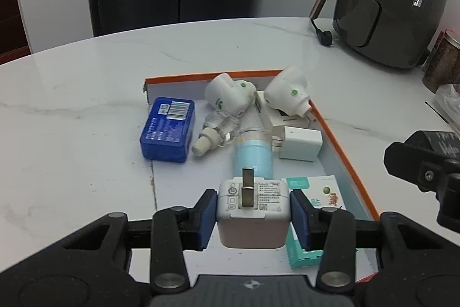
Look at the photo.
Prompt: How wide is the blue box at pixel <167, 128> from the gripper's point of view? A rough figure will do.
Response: 62 mm

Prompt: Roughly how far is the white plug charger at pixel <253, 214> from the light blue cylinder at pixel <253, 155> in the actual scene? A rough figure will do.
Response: 192 mm

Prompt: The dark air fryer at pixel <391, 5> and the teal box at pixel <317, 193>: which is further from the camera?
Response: The dark air fryer

